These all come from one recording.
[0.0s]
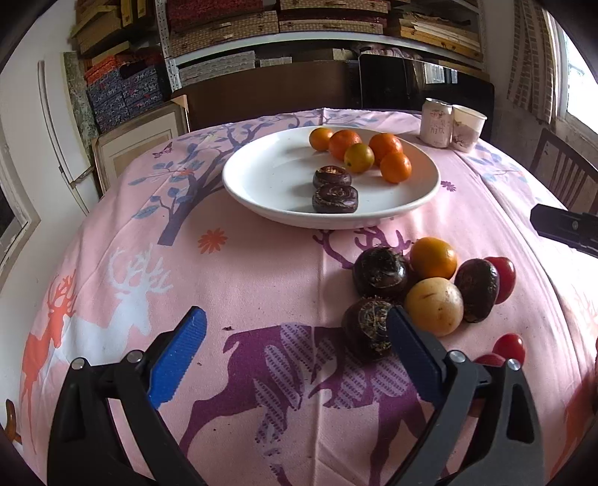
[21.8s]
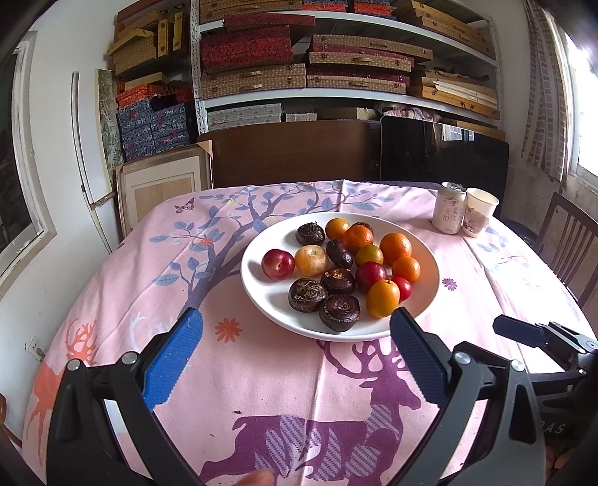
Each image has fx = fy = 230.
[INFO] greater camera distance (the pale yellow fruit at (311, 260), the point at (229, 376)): the pale yellow fruit at (311, 260)
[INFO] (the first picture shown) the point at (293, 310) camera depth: 6.2 inches
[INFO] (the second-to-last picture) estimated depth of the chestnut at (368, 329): 4.7 inches
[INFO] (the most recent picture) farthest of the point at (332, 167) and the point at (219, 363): the point at (332, 167)
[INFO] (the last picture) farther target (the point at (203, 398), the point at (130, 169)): the point at (130, 169)
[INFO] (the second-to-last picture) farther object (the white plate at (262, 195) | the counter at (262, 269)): the white plate
